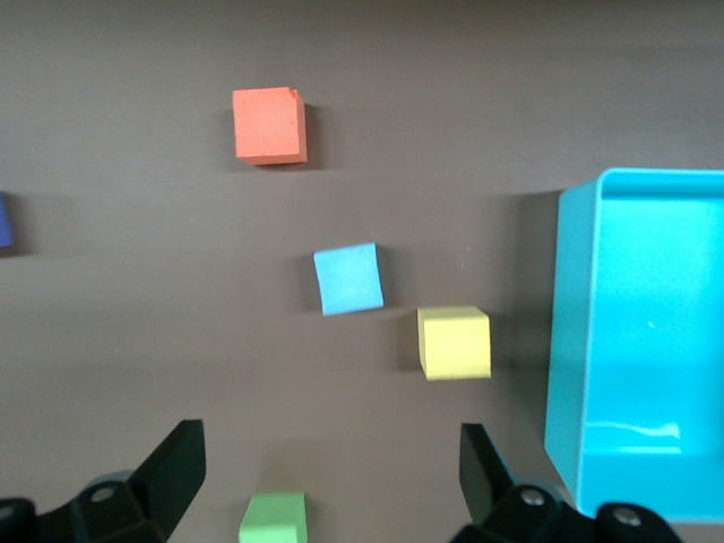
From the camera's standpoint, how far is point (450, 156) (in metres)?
0.464

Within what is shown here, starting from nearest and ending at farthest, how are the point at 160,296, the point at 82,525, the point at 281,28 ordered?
the point at 82,525 < the point at 281,28 < the point at 160,296

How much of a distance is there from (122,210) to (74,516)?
0.441 metres

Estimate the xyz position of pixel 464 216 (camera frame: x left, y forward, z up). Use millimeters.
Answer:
(-107, 471, 61)

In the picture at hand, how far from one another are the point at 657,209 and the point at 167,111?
0.535m

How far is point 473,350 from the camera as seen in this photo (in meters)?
0.427

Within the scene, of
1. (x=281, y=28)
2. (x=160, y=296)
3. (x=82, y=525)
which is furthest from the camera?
(x=160, y=296)

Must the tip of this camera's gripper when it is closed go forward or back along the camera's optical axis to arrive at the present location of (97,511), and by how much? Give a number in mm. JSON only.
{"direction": "back", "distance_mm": 66}

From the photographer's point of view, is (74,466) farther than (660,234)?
Yes

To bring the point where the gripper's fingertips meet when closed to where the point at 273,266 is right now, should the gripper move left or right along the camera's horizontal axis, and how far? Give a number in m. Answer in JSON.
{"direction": "left", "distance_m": 0.089}

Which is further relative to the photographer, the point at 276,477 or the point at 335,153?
the point at 276,477

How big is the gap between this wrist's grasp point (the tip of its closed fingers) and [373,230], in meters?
0.328

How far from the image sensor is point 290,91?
1.321ft

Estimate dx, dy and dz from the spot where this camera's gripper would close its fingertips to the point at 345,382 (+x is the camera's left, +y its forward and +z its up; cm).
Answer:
(1.1, 33.1, -6.4)

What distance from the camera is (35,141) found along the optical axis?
0.464 m

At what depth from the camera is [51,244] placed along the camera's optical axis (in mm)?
478

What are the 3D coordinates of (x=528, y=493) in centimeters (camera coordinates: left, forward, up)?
(-3.9, 10.4, -5.3)

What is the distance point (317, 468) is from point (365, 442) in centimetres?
6.5

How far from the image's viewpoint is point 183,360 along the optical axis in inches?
19.38

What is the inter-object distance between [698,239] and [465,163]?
10.55 inches

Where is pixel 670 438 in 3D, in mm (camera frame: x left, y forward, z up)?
(-350, 497, -189)

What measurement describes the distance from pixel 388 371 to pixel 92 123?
1.370ft

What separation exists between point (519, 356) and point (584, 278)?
0.130 m

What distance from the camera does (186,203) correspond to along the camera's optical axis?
0.471 m

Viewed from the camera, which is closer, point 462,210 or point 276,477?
point 462,210

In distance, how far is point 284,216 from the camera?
18.60 inches

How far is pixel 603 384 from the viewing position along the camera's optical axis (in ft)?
1.613
